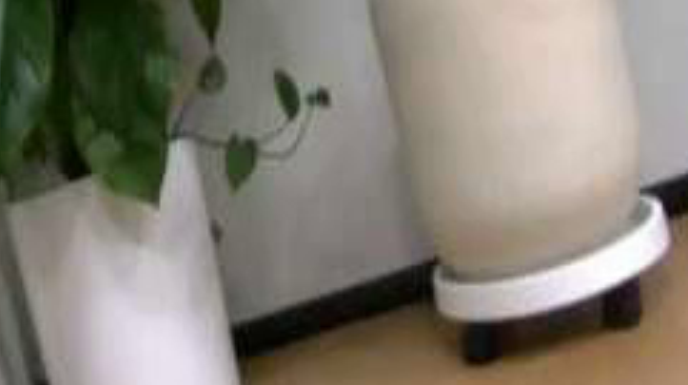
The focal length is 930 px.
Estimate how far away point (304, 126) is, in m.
2.076
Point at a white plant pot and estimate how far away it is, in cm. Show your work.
Position in the image: (124, 283)
Edges: (38, 337), (221, 294)
Size in pixels = sqrt((221 - 38)^2 + (337 - 294)^2) = 188 px
True size: about 34.4 cm
Distance = focal length * true size / size in pixels = 930 * 34.4 / 188 = 170.2 cm
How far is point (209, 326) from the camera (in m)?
1.723
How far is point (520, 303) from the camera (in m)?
1.464
